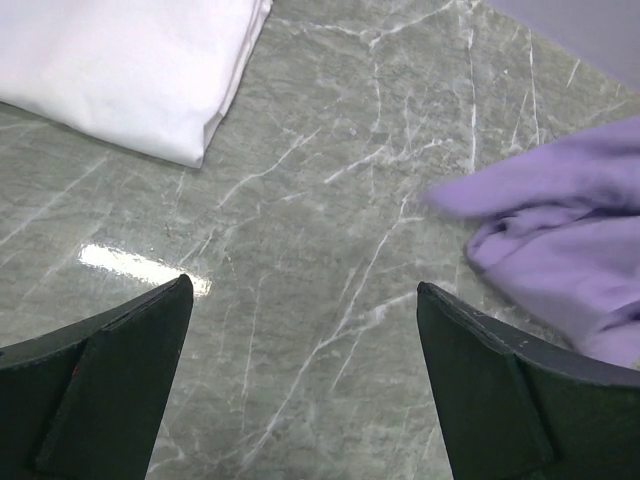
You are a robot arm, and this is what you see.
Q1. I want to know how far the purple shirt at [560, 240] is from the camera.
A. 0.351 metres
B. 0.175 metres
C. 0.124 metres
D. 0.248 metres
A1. A

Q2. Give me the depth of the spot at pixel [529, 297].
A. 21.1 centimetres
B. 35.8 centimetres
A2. B

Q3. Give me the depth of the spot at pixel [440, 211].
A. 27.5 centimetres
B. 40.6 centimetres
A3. B

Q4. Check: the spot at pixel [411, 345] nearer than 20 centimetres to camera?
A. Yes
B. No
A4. B

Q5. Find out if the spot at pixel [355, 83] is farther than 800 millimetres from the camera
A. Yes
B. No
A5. B

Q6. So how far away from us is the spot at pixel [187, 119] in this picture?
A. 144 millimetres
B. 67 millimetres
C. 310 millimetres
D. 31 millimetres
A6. C

